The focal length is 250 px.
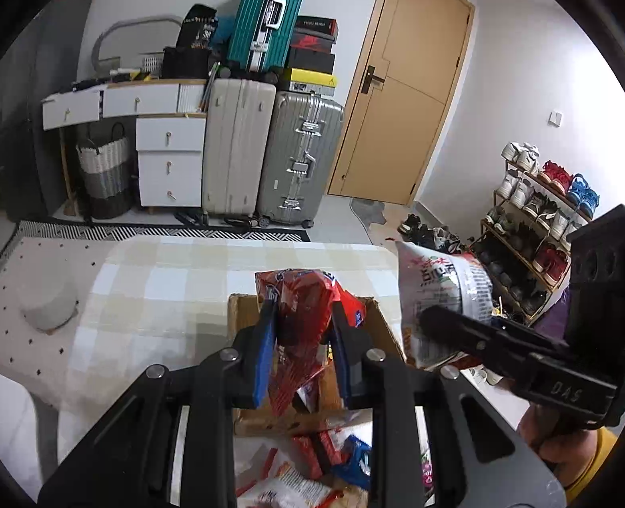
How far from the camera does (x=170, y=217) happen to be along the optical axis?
1504mm

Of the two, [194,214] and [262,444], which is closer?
[262,444]

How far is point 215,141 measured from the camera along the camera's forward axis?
4.077 feet

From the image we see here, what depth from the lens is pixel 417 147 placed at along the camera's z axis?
92.28 inches

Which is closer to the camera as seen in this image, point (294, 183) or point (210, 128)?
point (210, 128)

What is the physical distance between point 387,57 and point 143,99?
1985mm

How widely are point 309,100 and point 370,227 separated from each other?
1241 millimetres

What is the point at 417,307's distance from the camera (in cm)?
17.9

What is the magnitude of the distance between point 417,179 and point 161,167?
101.34 inches

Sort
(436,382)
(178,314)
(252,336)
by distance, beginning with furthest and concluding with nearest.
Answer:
(178,314)
(252,336)
(436,382)

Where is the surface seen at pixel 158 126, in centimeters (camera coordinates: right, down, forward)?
(-86.1, -70.8, 104.8)

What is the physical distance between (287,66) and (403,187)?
1915 millimetres

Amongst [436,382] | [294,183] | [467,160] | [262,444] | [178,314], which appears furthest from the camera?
[467,160]

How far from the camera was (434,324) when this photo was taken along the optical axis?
162 millimetres

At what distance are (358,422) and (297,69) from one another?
1633 mm

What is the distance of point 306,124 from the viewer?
1.314 metres

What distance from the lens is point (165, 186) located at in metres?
1.311

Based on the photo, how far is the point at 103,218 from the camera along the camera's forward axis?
4.117ft

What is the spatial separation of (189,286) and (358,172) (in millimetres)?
2185

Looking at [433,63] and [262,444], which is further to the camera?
[433,63]

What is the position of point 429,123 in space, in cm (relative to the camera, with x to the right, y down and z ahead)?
(127.7, -138.9, 217.8)

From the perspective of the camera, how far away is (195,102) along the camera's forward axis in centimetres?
107.7

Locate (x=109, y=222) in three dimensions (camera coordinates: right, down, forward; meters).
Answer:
(-1.406, -0.206, 1.279)
